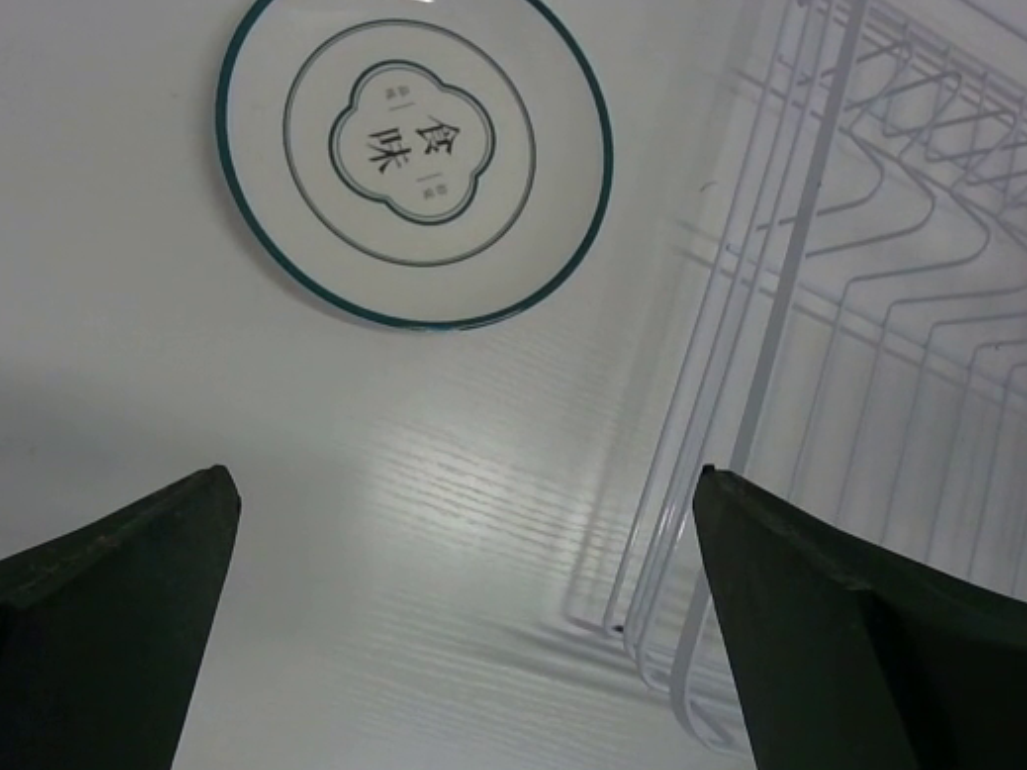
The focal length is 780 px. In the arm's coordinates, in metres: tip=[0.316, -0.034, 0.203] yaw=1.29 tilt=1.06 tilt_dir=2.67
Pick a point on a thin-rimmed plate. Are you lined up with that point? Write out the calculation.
Thin-rimmed plate: at (414, 135)
Spot straight below the gripper: (334, 500)
Gap right in the picture ≈ 0.031 m
Gap up in the picture ≈ 0.166 m
Picture right, in the arm's axes = (cos(yaw), sin(yaw)) = (cos(1.29), sin(1.29)) = (0.277, 0.961)
Picture up, in the arm's axes = (-sin(yaw), cos(yaw)) = (-0.961, 0.277)
Move = gap right · picture right + gap up · picture up = 0.031 · (0.277, 0.961) + 0.166 · (-0.961, 0.277) = (-0.151, 0.076) m
New position = tip + move = (0.316, -0.034) + (-0.151, 0.076) = (0.165, 0.042) m
Length of the move = √((-0.151)² + 0.076²) = 0.169 m
Lined up (within 0.02 m)? 0.169 ≥ 0.02, so no
